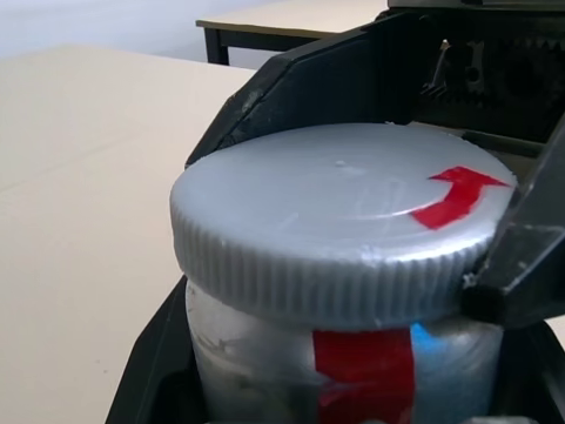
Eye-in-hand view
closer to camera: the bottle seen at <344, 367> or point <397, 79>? bottle seen at <344, 367>
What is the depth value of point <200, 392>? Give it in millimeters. 81
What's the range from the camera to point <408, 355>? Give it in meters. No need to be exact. 0.07
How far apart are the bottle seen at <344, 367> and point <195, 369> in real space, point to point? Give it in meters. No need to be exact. 0.03
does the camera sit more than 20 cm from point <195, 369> nope
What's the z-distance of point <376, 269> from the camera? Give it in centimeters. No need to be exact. 6
